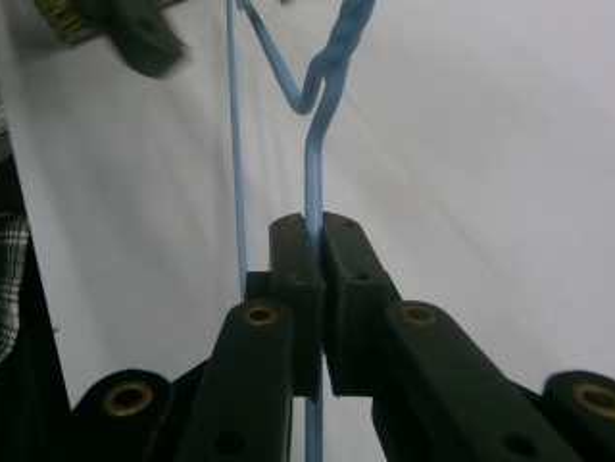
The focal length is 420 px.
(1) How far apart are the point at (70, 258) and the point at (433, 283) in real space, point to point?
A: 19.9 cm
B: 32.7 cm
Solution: A
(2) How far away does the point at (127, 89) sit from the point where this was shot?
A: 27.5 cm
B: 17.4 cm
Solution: A
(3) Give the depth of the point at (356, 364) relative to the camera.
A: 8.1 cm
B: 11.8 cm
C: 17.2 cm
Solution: A
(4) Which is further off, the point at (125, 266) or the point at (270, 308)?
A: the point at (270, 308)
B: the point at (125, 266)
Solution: B
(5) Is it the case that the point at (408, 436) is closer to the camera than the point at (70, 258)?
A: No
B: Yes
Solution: B
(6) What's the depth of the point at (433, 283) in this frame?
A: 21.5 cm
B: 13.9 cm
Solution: A
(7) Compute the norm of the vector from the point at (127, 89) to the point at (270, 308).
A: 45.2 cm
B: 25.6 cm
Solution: B
